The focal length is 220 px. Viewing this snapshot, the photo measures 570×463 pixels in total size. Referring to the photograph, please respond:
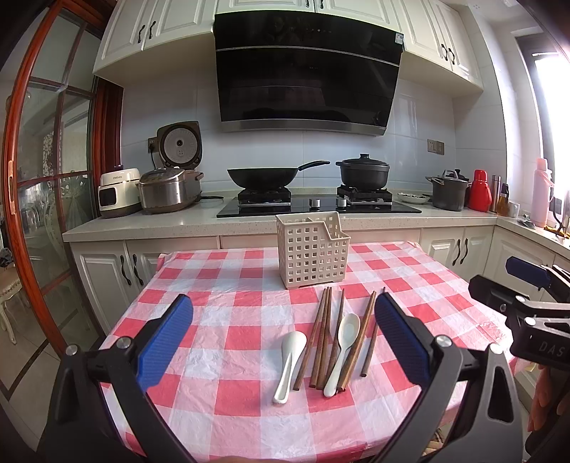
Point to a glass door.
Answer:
(46, 178)

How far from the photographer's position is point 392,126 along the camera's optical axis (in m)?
1.170

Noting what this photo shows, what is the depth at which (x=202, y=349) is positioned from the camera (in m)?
0.294

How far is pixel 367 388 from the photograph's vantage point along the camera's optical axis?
219mm

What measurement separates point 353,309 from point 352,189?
651mm

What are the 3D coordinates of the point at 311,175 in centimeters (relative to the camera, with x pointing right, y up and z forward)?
(15.7, 34.0, 123.8)

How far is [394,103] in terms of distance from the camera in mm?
1119

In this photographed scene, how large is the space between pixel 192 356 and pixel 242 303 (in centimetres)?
16.3

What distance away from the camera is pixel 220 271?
552mm

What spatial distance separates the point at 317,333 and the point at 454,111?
186.4 centimetres

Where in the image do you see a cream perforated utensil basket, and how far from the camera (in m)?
[314, 249], 0.450 m

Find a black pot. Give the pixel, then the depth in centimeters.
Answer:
[363,171], 86.5 centimeters

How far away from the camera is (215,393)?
0.218 metres

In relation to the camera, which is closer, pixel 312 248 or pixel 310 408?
pixel 310 408

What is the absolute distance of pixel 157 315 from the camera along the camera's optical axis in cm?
36.4

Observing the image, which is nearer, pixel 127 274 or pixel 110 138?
pixel 127 274

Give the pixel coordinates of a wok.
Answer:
(264, 176)

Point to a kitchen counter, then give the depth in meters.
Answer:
(143, 228), 0.643 meters

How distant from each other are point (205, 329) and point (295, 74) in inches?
42.07

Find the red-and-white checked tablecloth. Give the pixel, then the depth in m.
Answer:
(228, 278), 0.520 m

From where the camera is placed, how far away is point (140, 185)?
795mm

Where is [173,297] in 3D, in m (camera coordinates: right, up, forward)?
(-0.243, -0.140, 0.428)

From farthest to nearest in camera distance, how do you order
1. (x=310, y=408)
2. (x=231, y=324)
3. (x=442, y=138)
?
(x=442, y=138), (x=231, y=324), (x=310, y=408)
